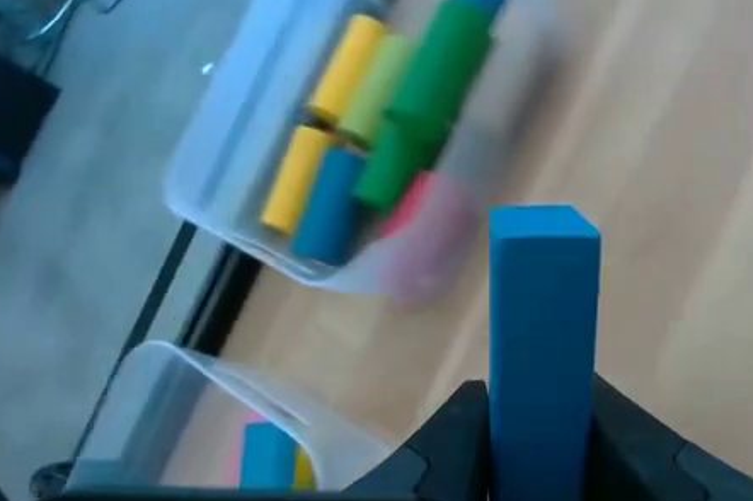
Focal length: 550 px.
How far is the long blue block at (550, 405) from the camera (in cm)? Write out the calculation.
Actual span ≈ 1.4 cm
Endpoints: (489, 405), (591, 406)
Span in the image = √((591 - 489)² + (406 - 405)²) = 102 px
Distance = focal length × actual span / span in the image = 550 × 1.4 / 102 = 7.5 cm
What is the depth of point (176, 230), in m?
1.73
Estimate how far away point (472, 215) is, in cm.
28.9
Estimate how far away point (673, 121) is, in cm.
26.2
